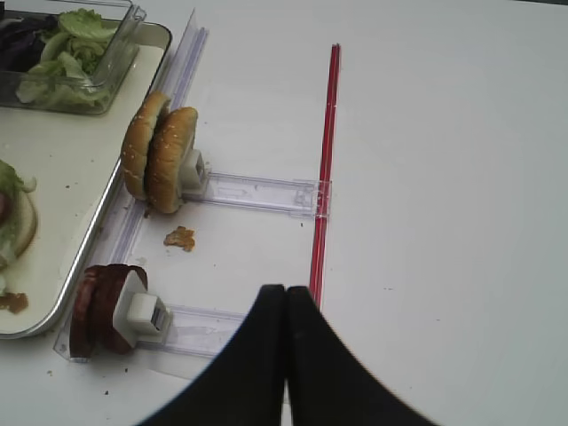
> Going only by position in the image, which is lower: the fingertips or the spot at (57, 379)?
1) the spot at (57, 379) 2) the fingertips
1) the spot at (57, 379)
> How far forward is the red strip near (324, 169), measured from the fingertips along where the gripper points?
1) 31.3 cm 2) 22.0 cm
2) 22.0 cm
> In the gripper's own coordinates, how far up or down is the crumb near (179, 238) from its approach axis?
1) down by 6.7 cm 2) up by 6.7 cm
1) down by 6.7 cm
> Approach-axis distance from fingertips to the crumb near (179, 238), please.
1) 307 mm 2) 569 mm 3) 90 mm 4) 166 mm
4) 166 mm
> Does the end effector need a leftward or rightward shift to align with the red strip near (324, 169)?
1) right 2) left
1) right
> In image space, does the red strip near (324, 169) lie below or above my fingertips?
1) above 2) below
1) above
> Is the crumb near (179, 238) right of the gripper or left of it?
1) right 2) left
2) left
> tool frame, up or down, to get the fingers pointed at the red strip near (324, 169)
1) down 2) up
1) down
